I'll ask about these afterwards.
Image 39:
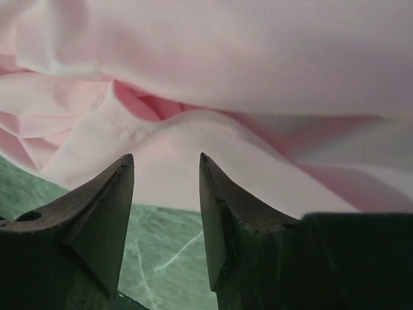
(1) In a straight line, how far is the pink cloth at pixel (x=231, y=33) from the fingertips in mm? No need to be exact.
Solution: Approximately 69 mm
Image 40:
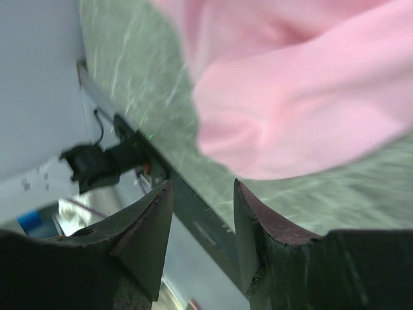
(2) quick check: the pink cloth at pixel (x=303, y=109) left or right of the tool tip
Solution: Right
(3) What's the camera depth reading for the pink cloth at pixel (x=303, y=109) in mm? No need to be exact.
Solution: Approximately 215 mm
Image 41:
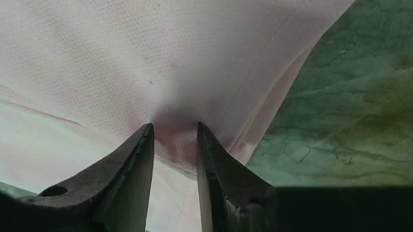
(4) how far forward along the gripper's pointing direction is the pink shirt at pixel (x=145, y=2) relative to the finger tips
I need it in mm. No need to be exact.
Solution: Approximately 20 mm
